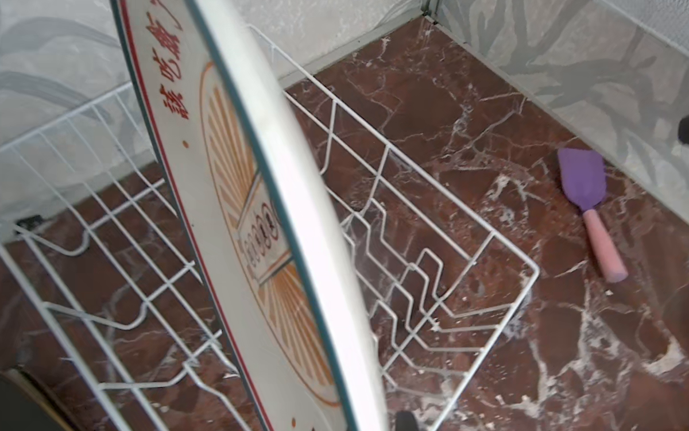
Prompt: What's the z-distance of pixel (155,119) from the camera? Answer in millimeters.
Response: 193

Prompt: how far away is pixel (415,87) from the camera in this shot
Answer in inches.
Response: 25.2

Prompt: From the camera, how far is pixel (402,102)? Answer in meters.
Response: 0.622

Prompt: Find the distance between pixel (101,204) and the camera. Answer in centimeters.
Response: 50.9

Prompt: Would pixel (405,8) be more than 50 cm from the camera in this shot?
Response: Yep

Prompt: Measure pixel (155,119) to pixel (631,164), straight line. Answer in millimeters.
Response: 741

